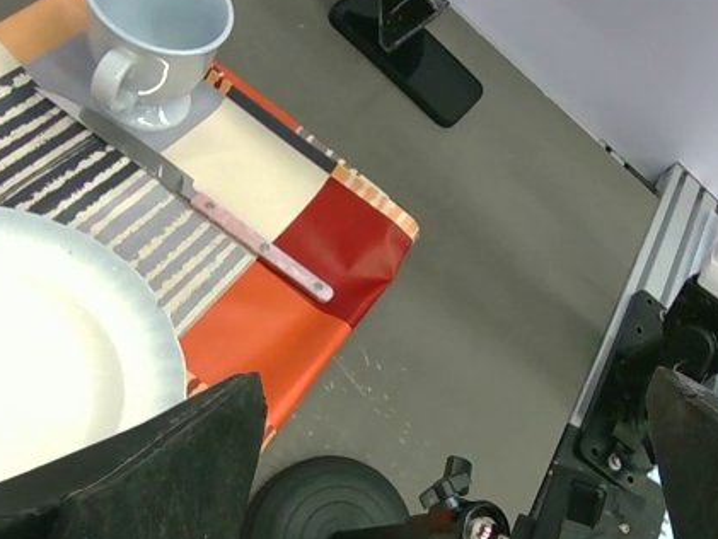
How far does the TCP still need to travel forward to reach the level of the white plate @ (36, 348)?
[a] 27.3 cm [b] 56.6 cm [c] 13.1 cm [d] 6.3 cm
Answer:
[c] 13.1 cm
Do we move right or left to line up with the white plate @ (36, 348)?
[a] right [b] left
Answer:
[b] left
